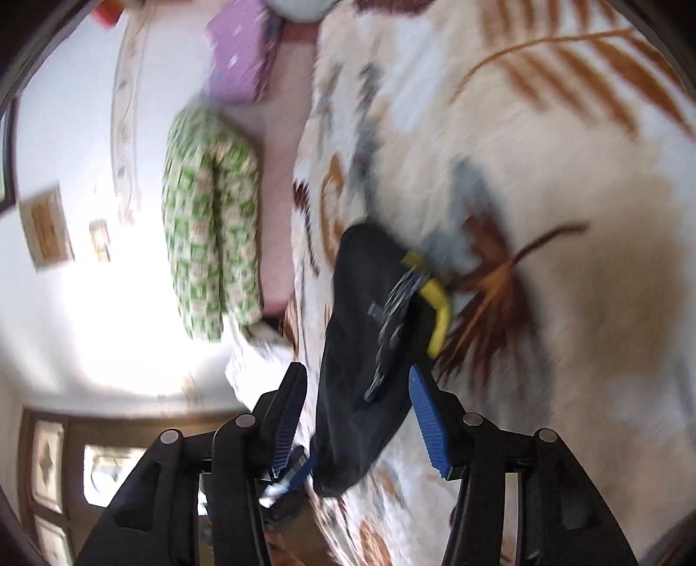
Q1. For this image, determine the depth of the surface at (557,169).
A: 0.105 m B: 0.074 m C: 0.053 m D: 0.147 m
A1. B

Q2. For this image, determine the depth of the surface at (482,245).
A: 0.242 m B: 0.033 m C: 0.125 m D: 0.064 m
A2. C

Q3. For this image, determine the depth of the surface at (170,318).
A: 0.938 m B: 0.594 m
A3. A

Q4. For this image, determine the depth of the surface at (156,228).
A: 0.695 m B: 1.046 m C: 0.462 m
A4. A

